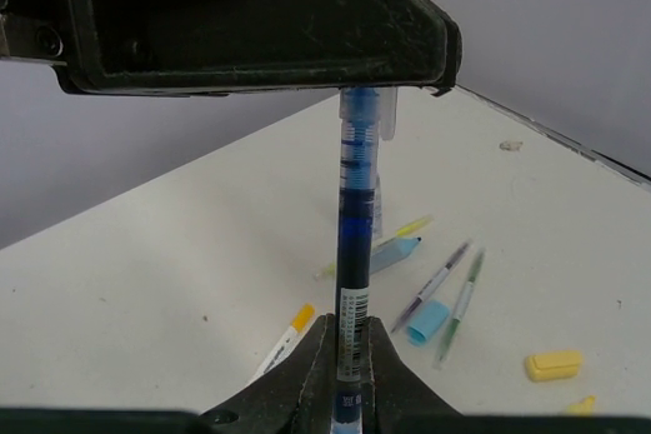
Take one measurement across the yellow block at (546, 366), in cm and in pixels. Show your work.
True size ≈ 4.7 cm
Edges: (525, 369), (581, 362)
Size in pixels = √((581 - 525)² + (369 - 362)²) = 56 px
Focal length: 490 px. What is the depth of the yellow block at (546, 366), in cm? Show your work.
Depth = focal length × true size / size in pixels = 490 × 4.7 / 56 = 41.1 cm
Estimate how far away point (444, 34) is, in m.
0.10
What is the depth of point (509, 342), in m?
0.46
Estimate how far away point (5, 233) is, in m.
0.61
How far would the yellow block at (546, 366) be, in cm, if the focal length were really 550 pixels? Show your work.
Depth = focal length × true size / size in pixels = 550 × 4.7 / 56 = 46.2 cm
